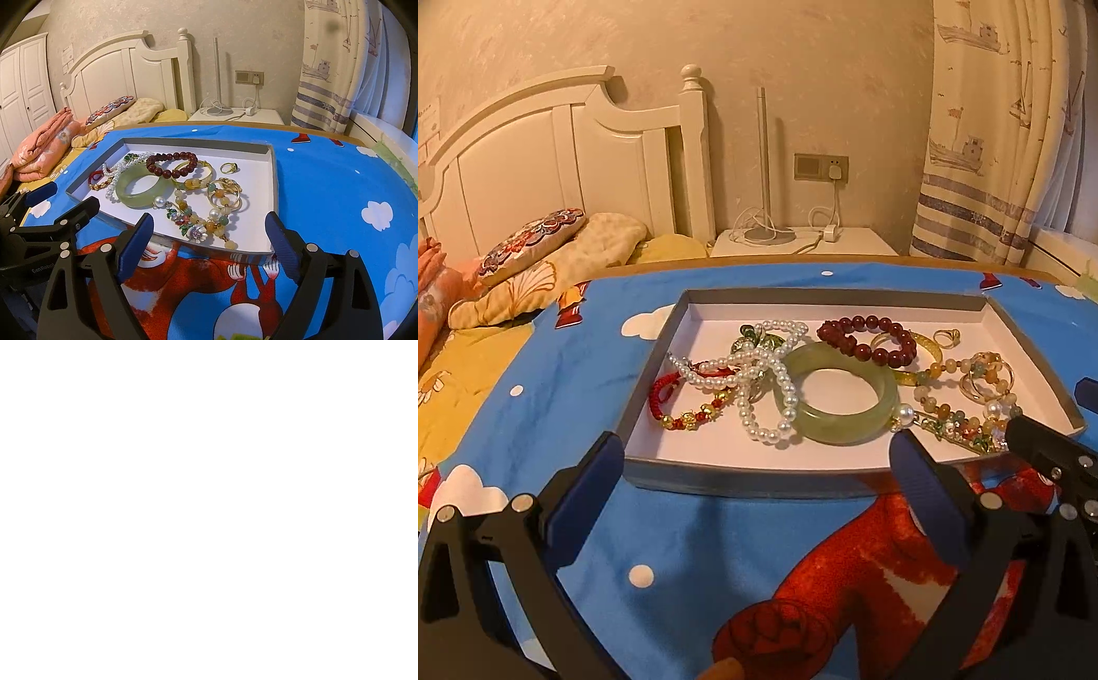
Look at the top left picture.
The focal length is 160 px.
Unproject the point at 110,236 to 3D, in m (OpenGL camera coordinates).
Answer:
(-0.120, -0.077, -0.157)

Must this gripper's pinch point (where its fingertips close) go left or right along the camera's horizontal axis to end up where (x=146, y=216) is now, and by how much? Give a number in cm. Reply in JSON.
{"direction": "left", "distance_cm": 4.3}

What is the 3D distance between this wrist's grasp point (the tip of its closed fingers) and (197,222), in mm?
38

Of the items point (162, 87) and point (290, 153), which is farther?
point (162, 87)

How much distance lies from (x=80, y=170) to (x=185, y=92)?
0.837 metres

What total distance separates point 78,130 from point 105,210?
1.130 meters

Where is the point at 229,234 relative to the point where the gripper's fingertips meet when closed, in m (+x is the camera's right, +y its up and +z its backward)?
(0.019, -0.026, -0.028)

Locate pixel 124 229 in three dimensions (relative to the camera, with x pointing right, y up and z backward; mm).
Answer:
(-96, -63, -156)

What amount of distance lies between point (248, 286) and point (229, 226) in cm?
6.7

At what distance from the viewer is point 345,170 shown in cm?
21.5

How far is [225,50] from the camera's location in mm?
760

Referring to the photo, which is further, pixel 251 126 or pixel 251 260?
pixel 251 126

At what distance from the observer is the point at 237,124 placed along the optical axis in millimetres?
377

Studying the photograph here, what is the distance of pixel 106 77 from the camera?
3.017 feet

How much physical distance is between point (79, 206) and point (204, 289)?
130 mm

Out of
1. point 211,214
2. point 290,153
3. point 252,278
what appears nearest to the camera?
point 252,278

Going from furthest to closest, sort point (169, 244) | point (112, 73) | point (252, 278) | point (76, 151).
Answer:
point (112, 73), point (76, 151), point (169, 244), point (252, 278)

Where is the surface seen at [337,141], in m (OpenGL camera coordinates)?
(0.306, 0.075, -0.292)

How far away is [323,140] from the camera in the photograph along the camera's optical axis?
0.295 meters

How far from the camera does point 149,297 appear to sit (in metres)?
0.105

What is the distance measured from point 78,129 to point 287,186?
4.322ft

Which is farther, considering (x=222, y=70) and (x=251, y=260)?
(x=222, y=70)

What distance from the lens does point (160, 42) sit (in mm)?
771

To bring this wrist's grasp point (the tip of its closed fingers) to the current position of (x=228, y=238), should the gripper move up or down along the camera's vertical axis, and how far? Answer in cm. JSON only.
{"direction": "down", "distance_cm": 2.9}

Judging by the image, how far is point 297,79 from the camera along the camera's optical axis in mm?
759

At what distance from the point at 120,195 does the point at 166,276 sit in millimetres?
120

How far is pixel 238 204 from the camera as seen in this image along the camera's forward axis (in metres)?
0.184
